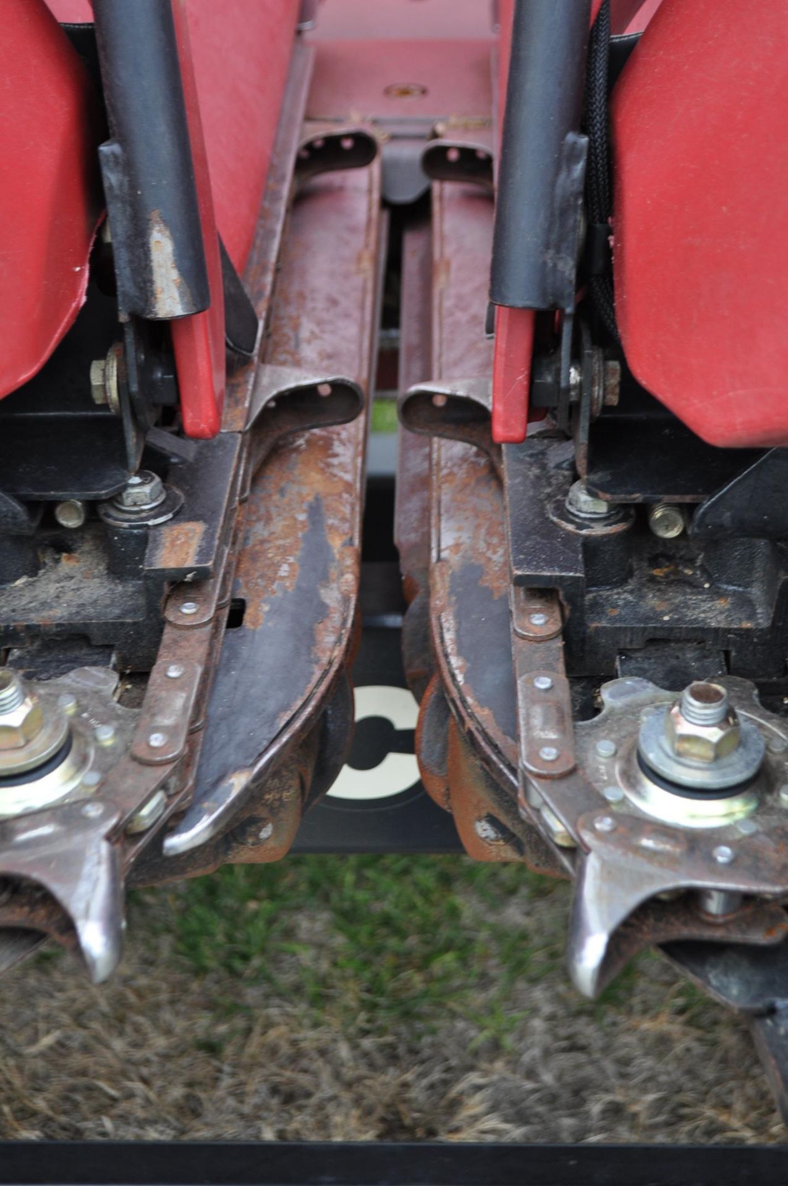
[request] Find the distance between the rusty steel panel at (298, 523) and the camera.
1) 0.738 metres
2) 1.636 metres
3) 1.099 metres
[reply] 3
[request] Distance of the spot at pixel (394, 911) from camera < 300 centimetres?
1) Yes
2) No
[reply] 1
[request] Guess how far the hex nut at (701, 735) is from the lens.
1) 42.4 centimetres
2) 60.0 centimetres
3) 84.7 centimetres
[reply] 3
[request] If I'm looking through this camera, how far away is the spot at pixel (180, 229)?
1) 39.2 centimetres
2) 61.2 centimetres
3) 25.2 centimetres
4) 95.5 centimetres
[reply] 4
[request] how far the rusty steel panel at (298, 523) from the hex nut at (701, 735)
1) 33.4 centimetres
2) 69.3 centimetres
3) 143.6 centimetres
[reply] 1
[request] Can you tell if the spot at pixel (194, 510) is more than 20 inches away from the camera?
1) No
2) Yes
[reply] 2
